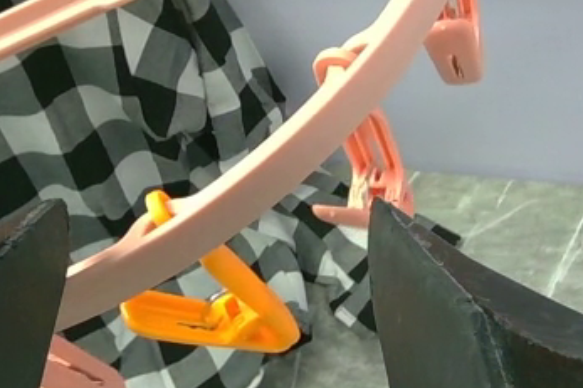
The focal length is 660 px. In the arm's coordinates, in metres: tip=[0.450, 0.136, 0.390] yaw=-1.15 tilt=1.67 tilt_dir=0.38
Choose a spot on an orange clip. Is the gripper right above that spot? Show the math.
Orange clip: pixel (246, 318)
Going straight down, the gripper lands at: (213, 219)
Offset right in the picture ~ -0.009 m, ignoring height (the point only appears right of the landing spot because of the viewpoint)
Offset up in the picture ~ 0.002 m
Picture right, in the arm's axes = (cos(yaw), sin(yaw)) = (cos(-1.15), sin(-1.15)) = (0.408, -0.913)
Picture up, in the arm's axes = (-sin(yaw), cos(yaw)) = (0.913, 0.408)
Move = offset right * picture right + offset up * picture up = -0.009 * (0.408, -0.913) + 0.002 * (0.913, 0.408) = (-0.002, 0.009) m
Goal = tip + move = (0.450, 0.136) + (-0.002, 0.009) = (0.448, 0.145) m
Distance to move = sqrt((-0.002)**2 + 0.009**2) = 0.009 m
Lined up (within 0.02 m)? 0.009 < 0.02, so yes
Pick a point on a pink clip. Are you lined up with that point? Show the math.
Pink clip: pixel (81, 385)
Going straight down, the gripper lands at: (213, 219)
Offset right in the picture ~ -0.064 m
Offset up in the picture ~ -0.006 m
Picture right, in the arm's axes = (cos(yaw), sin(yaw)) = (cos(-1.15), sin(-1.15)) = (0.408, -0.913)
Picture up, in the arm's axes = (-sin(yaw), cos(yaw)) = (0.913, 0.408)
Move = offset right * picture right + offset up * picture up = -0.064 * (0.408, -0.913) + (-0.006) * (0.913, 0.408) = (-0.032, 0.056) m
Goal = tip + move = (0.450, 0.136) + (-0.032, 0.056) = (0.418, 0.192) m
Distance to move = sqrt((-0.032)**2 + 0.056**2) = 0.064 m
Lined up (within 0.02 m)? 0.064 >= 0.02, so no
